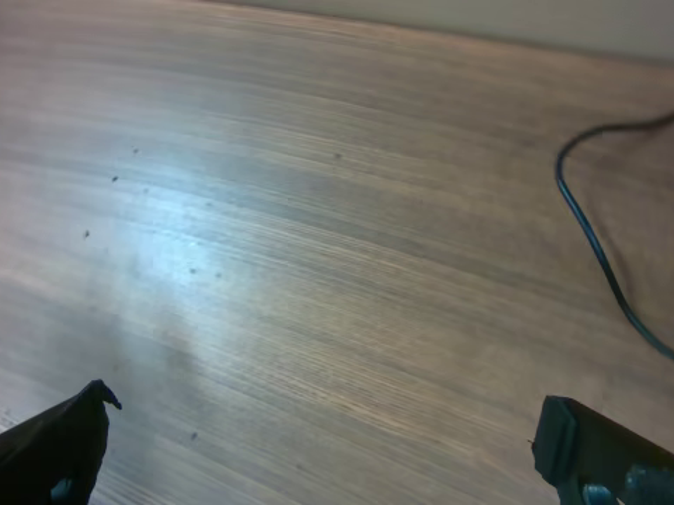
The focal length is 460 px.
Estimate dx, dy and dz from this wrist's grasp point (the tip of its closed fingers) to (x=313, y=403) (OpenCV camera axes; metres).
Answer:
(-0.018, 0.098, 0.305)

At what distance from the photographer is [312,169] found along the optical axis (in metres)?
0.454

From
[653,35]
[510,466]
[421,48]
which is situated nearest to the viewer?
[510,466]

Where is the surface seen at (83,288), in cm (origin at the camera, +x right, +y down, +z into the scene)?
(-26.6, 3.8, 47.0)

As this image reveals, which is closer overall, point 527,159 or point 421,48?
point 527,159

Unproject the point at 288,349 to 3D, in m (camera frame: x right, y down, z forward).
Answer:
(-0.044, 0.089, 0.415)

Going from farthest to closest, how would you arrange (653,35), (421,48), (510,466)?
(421,48) > (653,35) > (510,466)

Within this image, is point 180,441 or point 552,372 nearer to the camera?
point 552,372

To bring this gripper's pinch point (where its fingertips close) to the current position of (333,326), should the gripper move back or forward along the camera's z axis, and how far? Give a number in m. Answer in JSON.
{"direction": "forward", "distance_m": 0.318}

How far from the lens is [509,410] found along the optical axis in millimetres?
370

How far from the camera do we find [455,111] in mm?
439

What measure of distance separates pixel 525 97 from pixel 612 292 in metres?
0.193

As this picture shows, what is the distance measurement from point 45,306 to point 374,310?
1.142 feet

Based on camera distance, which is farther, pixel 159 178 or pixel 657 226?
pixel 159 178

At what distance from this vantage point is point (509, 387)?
1.225ft

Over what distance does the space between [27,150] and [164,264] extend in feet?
0.806

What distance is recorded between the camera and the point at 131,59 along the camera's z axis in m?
0.533

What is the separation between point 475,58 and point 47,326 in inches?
20.30

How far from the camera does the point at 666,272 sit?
0.371m

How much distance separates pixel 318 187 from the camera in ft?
1.470

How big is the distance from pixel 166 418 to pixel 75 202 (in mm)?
261

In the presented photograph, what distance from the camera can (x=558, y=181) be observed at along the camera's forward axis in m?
0.404

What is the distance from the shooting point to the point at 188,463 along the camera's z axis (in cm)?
40.7

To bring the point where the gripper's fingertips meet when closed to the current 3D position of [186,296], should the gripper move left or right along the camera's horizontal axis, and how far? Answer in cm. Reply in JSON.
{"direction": "left", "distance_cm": 14.7}

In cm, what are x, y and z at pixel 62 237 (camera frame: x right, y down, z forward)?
(-30.1, -1.6, 49.1)

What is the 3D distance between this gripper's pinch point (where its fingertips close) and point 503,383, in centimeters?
32.1

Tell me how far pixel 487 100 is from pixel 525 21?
0.076m
